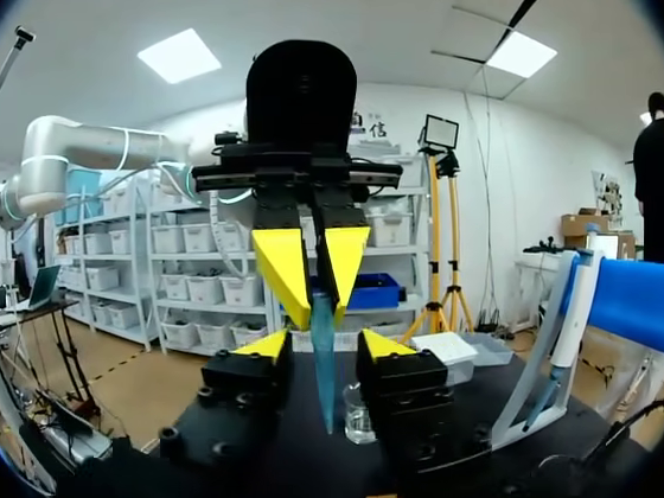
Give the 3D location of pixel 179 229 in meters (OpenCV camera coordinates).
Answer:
(-1.294, -0.159, 1.844)

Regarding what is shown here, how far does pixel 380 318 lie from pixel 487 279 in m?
1.21

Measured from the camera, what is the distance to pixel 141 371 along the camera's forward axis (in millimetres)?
1461

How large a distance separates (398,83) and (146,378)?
3.63 m

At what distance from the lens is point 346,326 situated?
1.93 meters

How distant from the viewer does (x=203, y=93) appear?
2.03 metres

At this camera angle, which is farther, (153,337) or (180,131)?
(180,131)

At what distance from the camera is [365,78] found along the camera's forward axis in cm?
210.4

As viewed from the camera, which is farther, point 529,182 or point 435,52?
point 529,182

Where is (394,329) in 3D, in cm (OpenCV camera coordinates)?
(51.1, 65.8, 194.1)

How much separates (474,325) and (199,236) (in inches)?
106.75

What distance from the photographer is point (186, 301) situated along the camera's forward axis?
6.064 feet

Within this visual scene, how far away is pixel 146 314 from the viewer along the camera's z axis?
6.599ft

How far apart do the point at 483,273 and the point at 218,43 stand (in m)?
3.19

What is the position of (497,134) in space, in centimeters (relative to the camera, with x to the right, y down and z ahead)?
(187.0, -126.3, 214.2)

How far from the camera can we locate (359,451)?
0.872 feet

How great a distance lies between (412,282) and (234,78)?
263.1 centimetres

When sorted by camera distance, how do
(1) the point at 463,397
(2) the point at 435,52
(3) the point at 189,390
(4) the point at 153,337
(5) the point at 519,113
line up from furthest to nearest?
(5) the point at 519,113 > (4) the point at 153,337 > (2) the point at 435,52 > (3) the point at 189,390 > (1) the point at 463,397

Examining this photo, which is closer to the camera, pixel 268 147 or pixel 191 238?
pixel 268 147

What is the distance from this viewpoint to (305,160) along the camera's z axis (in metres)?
0.15

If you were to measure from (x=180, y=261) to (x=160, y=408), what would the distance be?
158.5 centimetres

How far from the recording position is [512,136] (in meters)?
2.13

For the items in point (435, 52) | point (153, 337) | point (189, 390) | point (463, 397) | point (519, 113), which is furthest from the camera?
point (519, 113)
